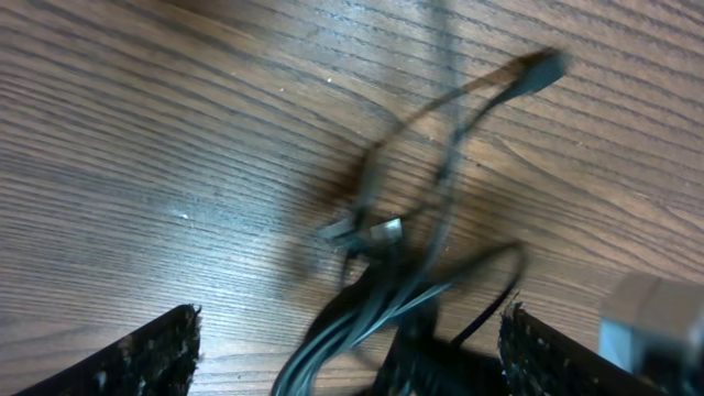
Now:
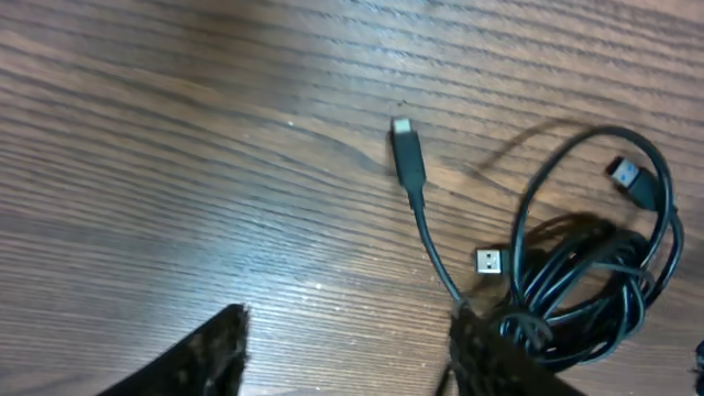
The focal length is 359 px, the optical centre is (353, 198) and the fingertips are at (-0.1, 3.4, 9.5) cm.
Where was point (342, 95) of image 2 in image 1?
[386, 54]
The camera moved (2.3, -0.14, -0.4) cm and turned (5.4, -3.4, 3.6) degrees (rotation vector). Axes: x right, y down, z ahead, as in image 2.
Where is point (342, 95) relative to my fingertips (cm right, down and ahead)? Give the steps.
Match in image 1: (386, 54)
Lens distortion: small
Corrected for the turn = (386, 54) rotated by (-5.4, 3.4, -3.6) degrees = (398, 89)
Disparity in x = 398 - 342 = 56 px
Pixels from centre = 398 - 353 = 45 px
Depth = (focal length * move right - pixels from centre * move ahead) / disparity = (359 * 2.3 - 45 * (-0.4)) / 56 = (825.7 - (-18)) / 56 = 843.7 / 56 = 15.1 cm
Right of the camera = (x - centre x) * depth / focal length = (342 - 353) * 15.1 / 359 = -0.5 cm
Down from the camera = (y - centre y) * depth / focal length = (95 - 198) * 15.1 / 359 = -4.3 cm
From the fingertips = (right, down, depth) - fingertips = (-0.5, -4.3, 15.1) - (-0.1, 3.4, 9.5) = (-0.4, -7.7, 5.6) cm
Between the fingers? no
